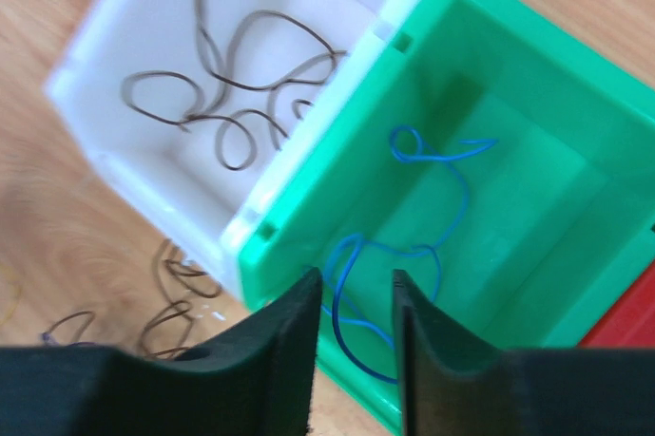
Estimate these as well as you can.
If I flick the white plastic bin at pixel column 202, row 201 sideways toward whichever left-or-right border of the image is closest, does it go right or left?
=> Left.
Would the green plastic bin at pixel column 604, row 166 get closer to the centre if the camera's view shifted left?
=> No.
